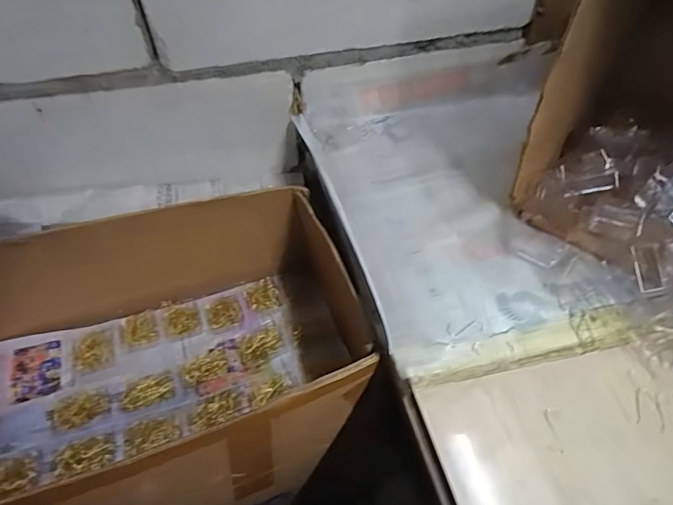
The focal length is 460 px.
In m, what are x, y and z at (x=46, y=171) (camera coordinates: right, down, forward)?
(-0.464, -0.130, 0.737)

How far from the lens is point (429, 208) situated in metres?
0.625

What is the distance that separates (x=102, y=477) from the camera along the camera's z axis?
41.0cm

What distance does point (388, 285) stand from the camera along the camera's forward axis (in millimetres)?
540

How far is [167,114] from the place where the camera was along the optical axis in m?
0.724

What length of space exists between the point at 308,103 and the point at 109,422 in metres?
0.559

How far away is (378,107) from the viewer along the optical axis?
791mm

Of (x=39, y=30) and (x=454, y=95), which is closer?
(x=39, y=30)

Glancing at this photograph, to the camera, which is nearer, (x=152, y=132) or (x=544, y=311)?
(x=544, y=311)

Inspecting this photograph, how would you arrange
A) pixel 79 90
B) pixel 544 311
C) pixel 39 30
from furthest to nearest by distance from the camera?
pixel 79 90, pixel 39 30, pixel 544 311

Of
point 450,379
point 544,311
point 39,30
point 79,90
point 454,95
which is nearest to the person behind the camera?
point 450,379

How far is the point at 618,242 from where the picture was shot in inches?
21.96

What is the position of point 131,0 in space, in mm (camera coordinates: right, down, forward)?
(-269, -331, 604)

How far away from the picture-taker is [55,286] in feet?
2.179

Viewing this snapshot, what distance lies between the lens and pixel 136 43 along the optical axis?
640 mm

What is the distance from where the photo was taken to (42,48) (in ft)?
1.999

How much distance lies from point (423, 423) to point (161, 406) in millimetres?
397

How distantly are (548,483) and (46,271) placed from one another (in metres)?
0.661

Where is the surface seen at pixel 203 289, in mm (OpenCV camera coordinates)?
(-224, 63, 777)

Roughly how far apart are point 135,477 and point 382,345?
27.2 cm

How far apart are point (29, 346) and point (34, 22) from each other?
0.461m

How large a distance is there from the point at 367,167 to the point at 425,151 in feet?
0.335

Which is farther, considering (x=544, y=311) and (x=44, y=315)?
(x=44, y=315)
